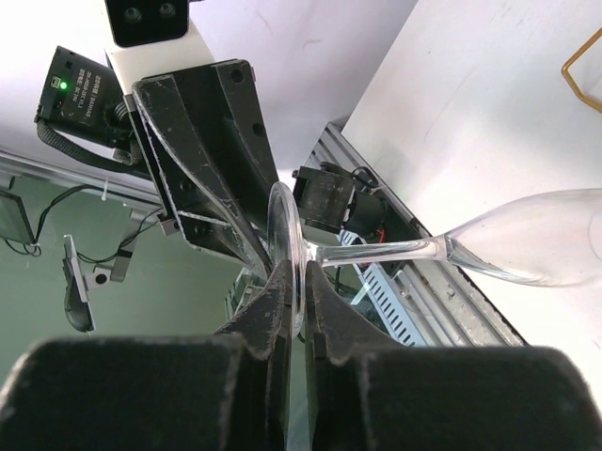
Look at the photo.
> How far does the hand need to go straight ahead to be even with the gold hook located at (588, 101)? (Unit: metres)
About 0.229 m along the axis.
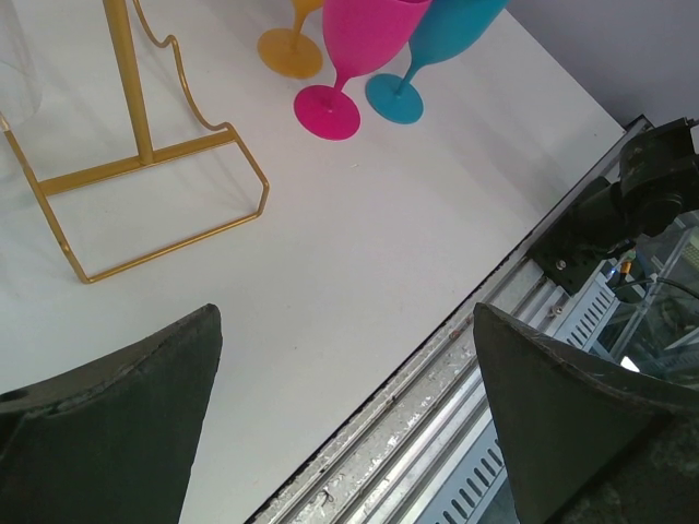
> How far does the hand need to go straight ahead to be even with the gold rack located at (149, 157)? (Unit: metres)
About 0.179 m along the axis.
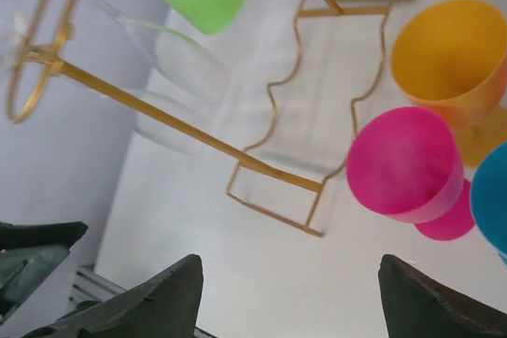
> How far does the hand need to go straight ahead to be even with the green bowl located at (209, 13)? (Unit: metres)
About 0.338 m along the axis.
